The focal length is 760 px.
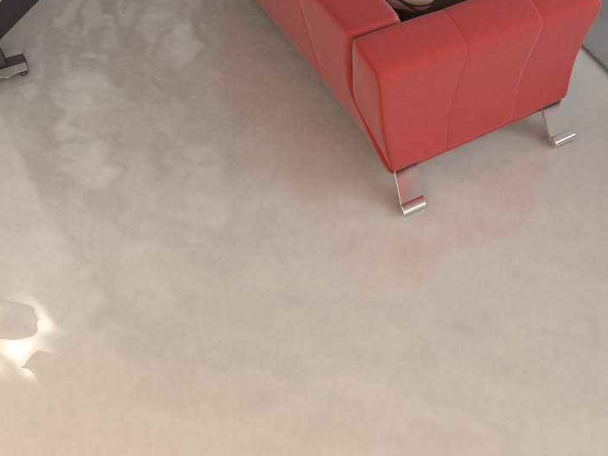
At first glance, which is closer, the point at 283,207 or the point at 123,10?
the point at 283,207

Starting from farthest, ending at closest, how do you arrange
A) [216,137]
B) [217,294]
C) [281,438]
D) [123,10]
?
[123,10], [216,137], [217,294], [281,438]

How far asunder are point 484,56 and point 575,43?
1.56 ft

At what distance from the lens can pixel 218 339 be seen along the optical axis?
2615mm

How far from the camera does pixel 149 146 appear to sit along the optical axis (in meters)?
3.20

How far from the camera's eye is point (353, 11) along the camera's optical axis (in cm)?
250

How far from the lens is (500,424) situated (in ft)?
7.82

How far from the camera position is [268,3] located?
3289 mm

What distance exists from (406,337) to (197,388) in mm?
724

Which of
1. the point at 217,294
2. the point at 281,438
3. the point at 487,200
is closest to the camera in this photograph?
the point at 281,438

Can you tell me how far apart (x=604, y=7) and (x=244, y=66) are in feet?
5.63

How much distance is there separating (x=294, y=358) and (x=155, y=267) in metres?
0.65

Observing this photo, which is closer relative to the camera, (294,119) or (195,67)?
(294,119)

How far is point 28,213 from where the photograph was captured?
300cm

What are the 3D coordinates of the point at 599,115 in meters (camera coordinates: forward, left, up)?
(3.17, -1.23, 0.47)

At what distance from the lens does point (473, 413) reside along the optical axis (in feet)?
7.90

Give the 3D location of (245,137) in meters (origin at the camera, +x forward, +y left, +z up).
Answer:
(3.20, 0.25, 0.39)

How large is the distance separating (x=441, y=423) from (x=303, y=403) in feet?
1.44

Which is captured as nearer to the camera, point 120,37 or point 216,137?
point 216,137

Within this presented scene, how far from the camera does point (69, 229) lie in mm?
2945

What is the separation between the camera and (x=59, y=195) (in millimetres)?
3053

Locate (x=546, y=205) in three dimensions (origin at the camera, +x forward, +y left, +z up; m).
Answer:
(2.90, -0.92, 0.09)

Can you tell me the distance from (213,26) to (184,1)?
0.90 feet
